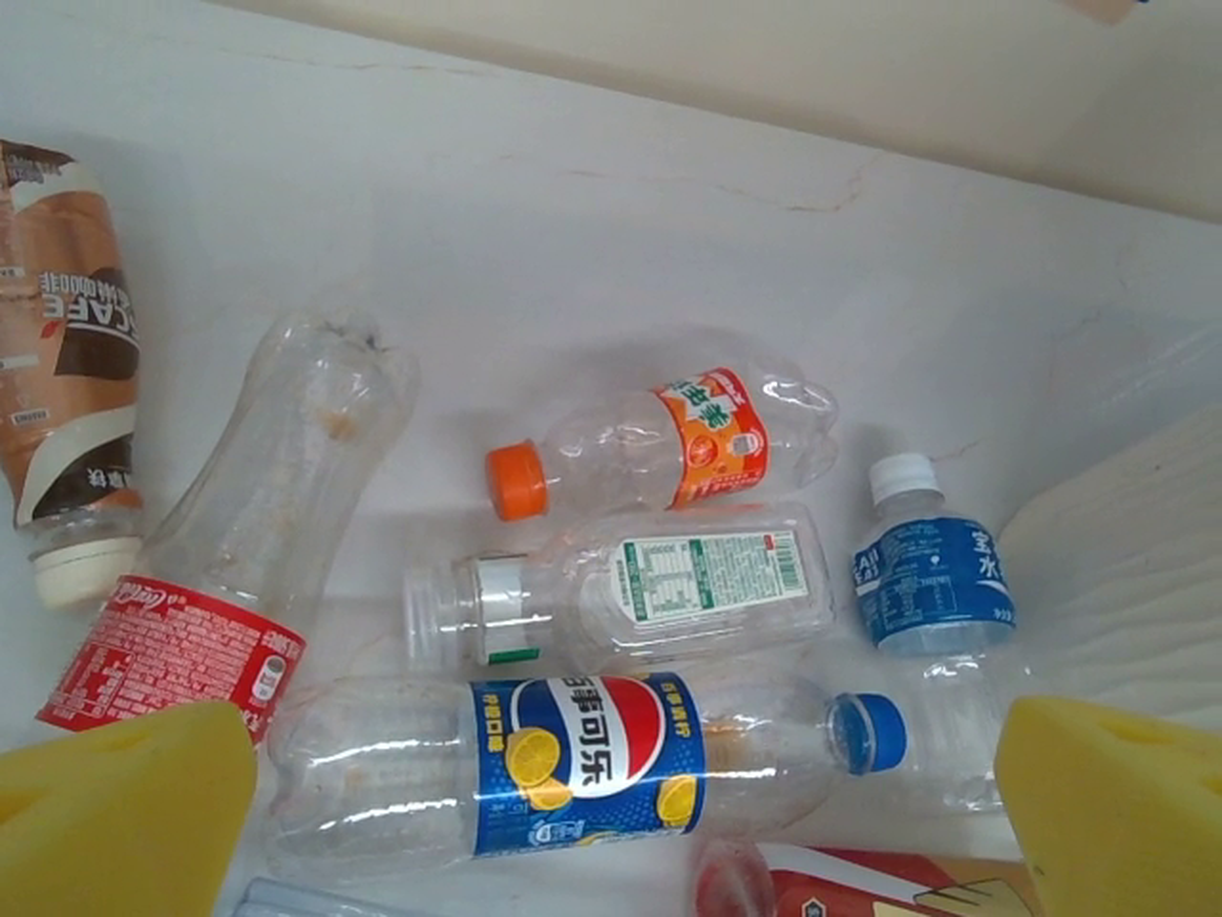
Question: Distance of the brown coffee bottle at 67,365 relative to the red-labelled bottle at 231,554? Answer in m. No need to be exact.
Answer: It comes to 0.09 metres.

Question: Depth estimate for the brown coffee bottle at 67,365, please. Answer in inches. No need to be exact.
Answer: Its depth is about 10 inches.

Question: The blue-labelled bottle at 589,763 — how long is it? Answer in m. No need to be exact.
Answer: It comes to about 0.23 metres.

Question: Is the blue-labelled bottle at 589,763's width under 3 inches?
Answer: Yes

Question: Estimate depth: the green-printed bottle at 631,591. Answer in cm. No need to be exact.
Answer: It's about 27 centimetres away.

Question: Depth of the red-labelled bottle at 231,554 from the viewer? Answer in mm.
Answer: Its depth is about 238 millimetres.

